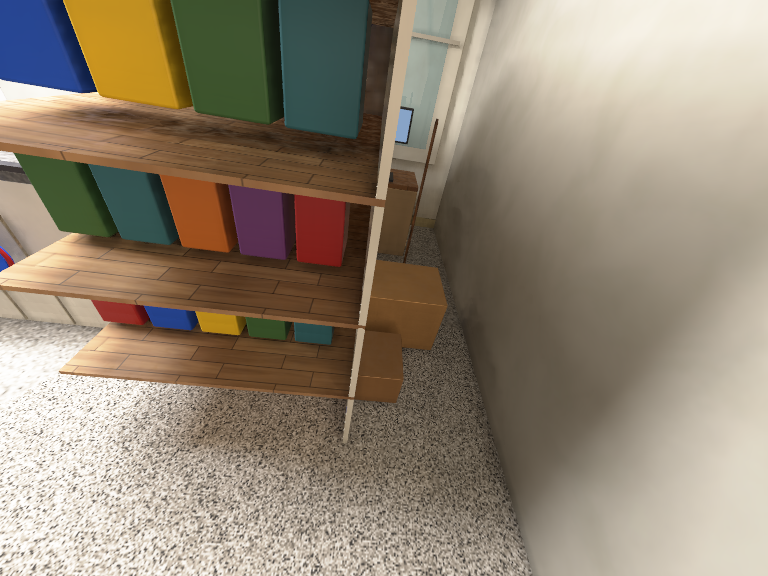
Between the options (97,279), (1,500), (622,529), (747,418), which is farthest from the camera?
(1,500)

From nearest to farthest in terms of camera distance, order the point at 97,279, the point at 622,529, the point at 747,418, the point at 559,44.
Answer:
the point at 747,418 → the point at 622,529 → the point at 97,279 → the point at 559,44

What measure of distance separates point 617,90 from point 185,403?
8.103ft

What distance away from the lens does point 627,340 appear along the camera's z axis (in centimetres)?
94.0

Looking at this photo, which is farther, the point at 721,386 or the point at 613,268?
the point at 613,268

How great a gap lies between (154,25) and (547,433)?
1.902 metres

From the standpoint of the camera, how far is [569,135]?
1348 mm

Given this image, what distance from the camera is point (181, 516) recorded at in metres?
1.212

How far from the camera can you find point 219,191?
3.286 feet

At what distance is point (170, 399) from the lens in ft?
5.190

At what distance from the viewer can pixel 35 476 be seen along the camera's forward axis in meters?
1.242

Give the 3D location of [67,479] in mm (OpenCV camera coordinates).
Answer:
(-1376, 832, 1250)

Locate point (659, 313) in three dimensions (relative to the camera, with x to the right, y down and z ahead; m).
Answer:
(0.816, 0.075, 0.851)

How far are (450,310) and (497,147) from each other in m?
1.333

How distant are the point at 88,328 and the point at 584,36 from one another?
3.212 m

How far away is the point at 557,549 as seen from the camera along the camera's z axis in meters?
1.120

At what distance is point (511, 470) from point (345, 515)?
33.53 inches

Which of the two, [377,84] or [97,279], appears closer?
[97,279]

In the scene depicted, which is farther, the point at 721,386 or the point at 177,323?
the point at 177,323

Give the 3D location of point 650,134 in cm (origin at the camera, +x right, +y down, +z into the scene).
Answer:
(87.9, -50.6, 94.9)

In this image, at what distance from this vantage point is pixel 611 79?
3.740ft

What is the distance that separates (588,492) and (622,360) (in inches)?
19.33

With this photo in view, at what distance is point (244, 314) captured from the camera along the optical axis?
0.964 m
